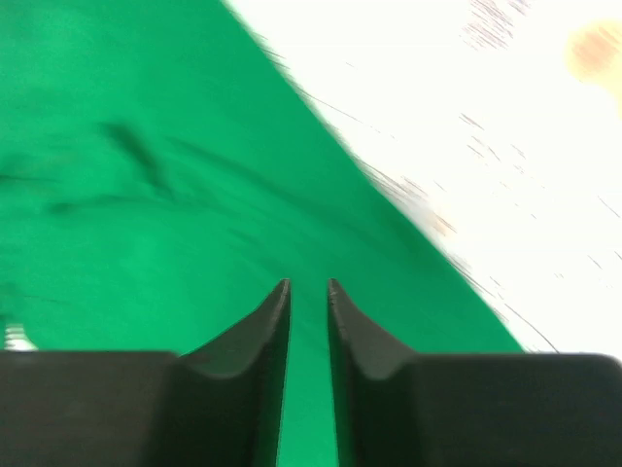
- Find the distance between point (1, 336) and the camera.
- That's 36.4 cm.
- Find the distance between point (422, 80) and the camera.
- That's 23.7 cm.
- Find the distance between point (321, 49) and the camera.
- That's 25.0 cm.
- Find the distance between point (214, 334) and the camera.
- That's 30.0 cm.
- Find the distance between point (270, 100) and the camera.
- That's 26.1 cm.
